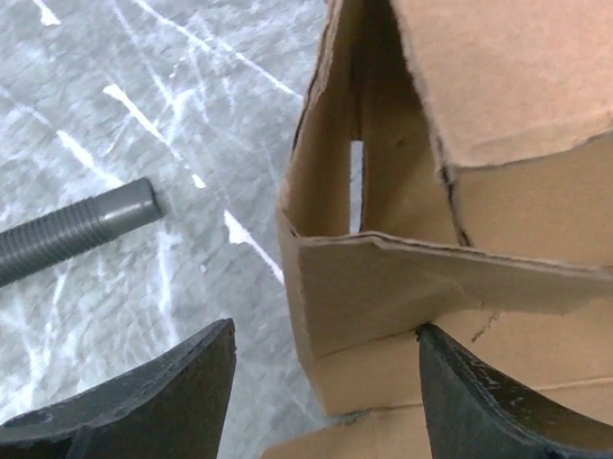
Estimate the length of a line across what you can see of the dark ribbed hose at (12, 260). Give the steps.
Physical size ≈ 2.3 cm
Opposite edges: (1, 233), (19, 278)
Size in pixels = √((19 - 1)² + (278 - 233)²) = 48 px
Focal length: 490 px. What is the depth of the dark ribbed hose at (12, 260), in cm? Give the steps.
Depth = focal length × physical size / size in pixels = 490 × 2.3 / 48 = 23.5 cm
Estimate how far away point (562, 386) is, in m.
0.237
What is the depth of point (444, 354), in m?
0.112
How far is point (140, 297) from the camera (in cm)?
24.8
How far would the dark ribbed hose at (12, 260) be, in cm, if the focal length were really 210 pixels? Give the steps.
Depth = focal length × physical size / size in pixels = 210 × 2.3 / 48 = 10.1 cm
